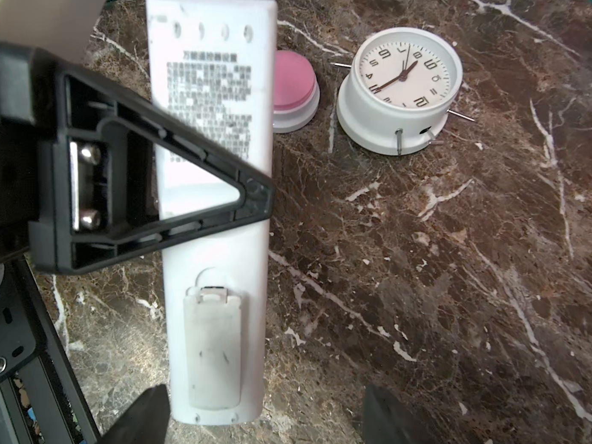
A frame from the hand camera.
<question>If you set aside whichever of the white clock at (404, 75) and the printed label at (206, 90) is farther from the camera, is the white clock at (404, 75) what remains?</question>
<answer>no</answer>
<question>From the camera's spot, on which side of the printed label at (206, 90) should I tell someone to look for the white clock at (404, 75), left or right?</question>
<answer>right</answer>
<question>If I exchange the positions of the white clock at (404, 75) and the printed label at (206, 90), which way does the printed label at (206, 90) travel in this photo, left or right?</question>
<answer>right</answer>
